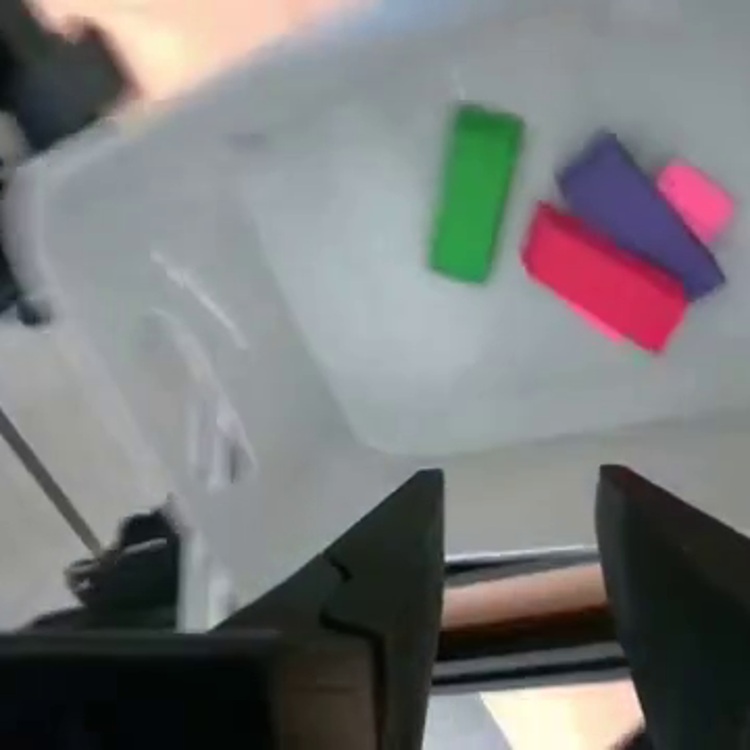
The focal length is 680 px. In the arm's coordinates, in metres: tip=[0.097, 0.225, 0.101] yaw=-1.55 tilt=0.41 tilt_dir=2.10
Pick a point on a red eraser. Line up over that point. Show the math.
Red eraser: at (619, 290)
Spot straight below the gripper: (613, 282)
Offset right in the picture ≈ 0.002 m
Offset up in the picture ≈ -0.002 m
Picture right, in the arm's axes = (cos(yaw), sin(yaw)) = (cos(-1.55), sin(-1.55)) = (0.021, -1.000)
Picture up, in the arm's axes = (-sin(yaw), cos(yaw)) = (1.000, 0.021)
Move = offset right × picture right + offset up × picture up = 0.002 × (0.021, -1.000) + (-0.002) × (1.000, 0.021) = (-0.002, -0.002) m
Target = tip + move = (0.097, 0.225) + (-0.002, -0.002) = (0.095, 0.223) m
Length of the move = √((-0.002)² + (-0.002)²) = 0.003 m
Already lined up (within 0.02 m)? 0.003 < 0.02, so yes
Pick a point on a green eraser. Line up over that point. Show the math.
Green eraser: at (484, 132)
Spot straight below the gripper: (613, 282)
Offset right in the picture ≈ -0.041 m
Offset up in the picture ≈ 0.034 m
Picture right, in the arm's axes = (cos(yaw), sin(yaw)) = (cos(-1.55), sin(-1.55)) = (0.021, -1.000)
Picture up, in the arm's axes = (-sin(yaw), cos(yaw)) = (1.000, 0.021)
Move = offset right × picture right + offset up × picture up = -0.041 × (0.021, -1.000) + 0.034 × (1.000, 0.021) = (0.033, 0.042) m
Target = tip + move = (0.097, 0.225) + (0.033, 0.042) = (0.130, 0.267) m
Length of the move = √(0.033² + 0.042²) = 0.053 m
Already lined up (within 0.02 m)? 0.053 ≥ 0.02, so no
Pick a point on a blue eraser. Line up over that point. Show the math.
Blue eraser: at (613, 198)
Spot straight below the gripper: (613, 282)
Offset right in the picture ≈ -0.004 m
Offset up in the picture ≈ 0.020 m
Picture right, in the arm's axes = (cos(yaw), sin(yaw)) = (cos(-1.55), sin(-1.55)) = (0.021, -1.000)
Picture up, in the arm's axes = (-sin(yaw), cos(yaw)) = (1.000, 0.021)
Move = offset right × picture right + offset up × picture up = -0.004 × (0.021, -1.000) + 0.020 × (1.000, 0.021) = (0.020, 0.004) m
Target = tip + move = (0.097, 0.225) + (0.020, 0.004) = (0.117, 0.229) m
Length of the move = √(0.020² + 0.004²) = 0.02040 m
Already lined up (within 0.02 m)? 0.02040 ≥ 0.02, so no
